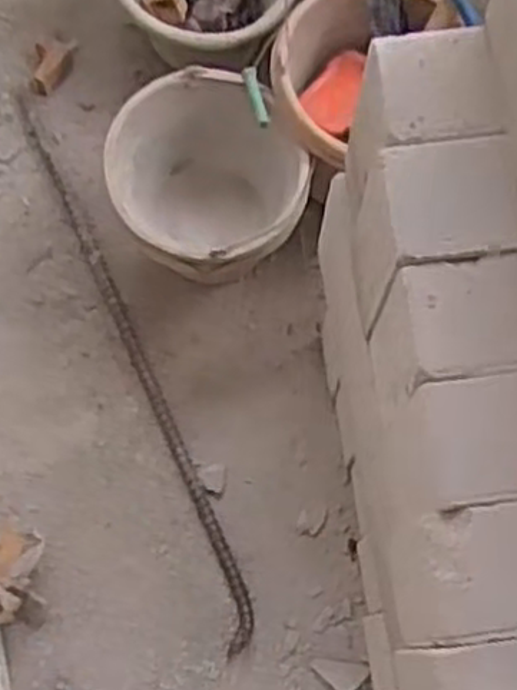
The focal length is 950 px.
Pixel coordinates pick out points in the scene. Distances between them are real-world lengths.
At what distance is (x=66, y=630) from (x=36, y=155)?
26.81 inches

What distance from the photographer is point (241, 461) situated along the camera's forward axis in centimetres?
131.2

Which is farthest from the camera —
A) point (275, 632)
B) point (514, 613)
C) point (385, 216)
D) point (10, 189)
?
point (10, 189)

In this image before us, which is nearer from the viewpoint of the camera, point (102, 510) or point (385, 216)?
point (385, 216)

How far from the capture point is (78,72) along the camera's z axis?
4.906 feet

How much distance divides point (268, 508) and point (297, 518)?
0.138 feet

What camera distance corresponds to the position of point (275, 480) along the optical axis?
4.299 feet

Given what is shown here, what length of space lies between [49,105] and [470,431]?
93.8 centimetres

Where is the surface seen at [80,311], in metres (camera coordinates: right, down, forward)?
(-0.252, -0.045, 1.375)

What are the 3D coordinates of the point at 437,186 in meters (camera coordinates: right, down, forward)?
(0.143, -0.124, 0.777)

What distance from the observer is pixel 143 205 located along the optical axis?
132.0 centimetres

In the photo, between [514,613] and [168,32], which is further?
[168,32]

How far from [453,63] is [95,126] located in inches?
30.08

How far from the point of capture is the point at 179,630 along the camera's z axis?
125.2cm

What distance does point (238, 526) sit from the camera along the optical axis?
1.291 m

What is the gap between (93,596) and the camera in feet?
4.150

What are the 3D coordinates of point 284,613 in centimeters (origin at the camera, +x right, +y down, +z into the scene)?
(3.5, 36.4, 126.0)

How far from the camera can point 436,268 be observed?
0.755 meters

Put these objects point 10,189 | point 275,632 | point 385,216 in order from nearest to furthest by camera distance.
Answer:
point 385,216, point 275,632, point 10,189

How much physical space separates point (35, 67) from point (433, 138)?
81.9 cm

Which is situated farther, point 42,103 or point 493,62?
point 42,103

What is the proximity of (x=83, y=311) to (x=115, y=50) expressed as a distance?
1.417 ft

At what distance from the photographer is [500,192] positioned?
77.5cm
